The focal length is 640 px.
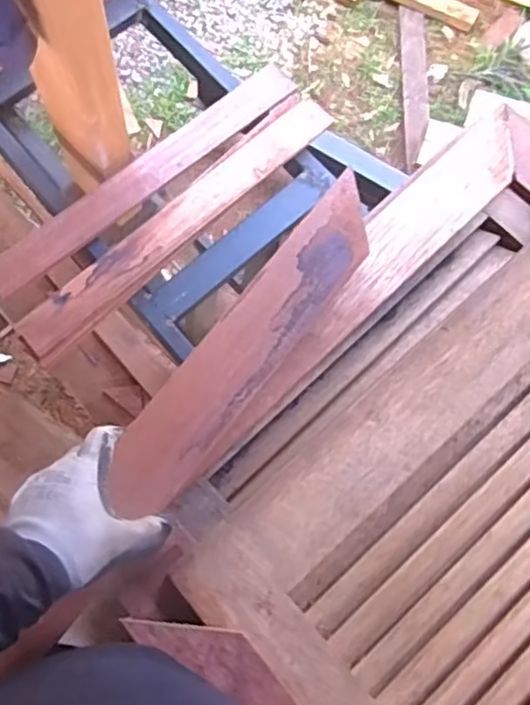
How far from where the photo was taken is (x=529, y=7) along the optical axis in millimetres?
2393

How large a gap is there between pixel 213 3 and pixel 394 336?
2.21 metres

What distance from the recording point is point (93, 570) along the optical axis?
1.519ft

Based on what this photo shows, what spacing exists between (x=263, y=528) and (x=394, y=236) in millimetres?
306

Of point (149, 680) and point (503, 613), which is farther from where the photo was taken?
point (503, 613)

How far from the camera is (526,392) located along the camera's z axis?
57.9 cm

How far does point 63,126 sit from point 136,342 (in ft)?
1.66

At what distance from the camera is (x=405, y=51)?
2366 mm

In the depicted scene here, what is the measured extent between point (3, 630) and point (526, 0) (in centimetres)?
267.9

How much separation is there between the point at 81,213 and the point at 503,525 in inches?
29.12

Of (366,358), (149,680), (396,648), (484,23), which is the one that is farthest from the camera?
(484,23)

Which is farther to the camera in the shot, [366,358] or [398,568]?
[366,358]

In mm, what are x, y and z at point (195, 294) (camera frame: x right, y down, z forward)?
(-111, -92, 999)

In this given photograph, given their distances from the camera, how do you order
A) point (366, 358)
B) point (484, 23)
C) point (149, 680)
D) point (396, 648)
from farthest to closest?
1. point (484, 23)
2. point (366, 358)
3. point (396, 648)
4. point (149, 680)

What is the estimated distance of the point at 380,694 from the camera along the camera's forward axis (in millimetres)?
514

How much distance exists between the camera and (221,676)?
1.572 ft

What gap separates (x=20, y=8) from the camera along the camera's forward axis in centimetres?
67.1

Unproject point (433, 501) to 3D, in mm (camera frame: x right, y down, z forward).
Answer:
(133, 118, 550)

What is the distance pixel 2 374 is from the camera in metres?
2.02

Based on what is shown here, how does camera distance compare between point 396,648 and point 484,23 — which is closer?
point 396,648

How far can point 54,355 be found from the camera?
939mm

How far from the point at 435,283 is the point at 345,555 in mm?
280

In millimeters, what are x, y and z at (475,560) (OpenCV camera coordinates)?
(162, 161, 544)
